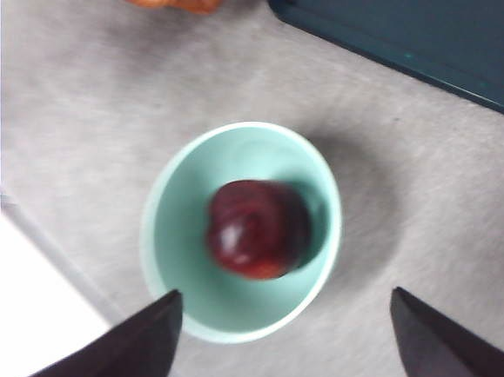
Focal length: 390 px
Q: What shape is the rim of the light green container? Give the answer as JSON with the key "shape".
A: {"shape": "round"}
Q: Wider than 90 millimeters? I mean the plum at column 258, row 228. Reply YES or NO.
A: NO
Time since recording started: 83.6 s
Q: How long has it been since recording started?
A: 83.6 s
Q: Which one is closer to the lens, the plum at column 258, row 228 or the bowl at column 173, row 261, in this image?
A: plum
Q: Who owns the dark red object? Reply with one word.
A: Unknown
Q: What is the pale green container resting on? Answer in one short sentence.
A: It is resting on a grey, mottled surface.
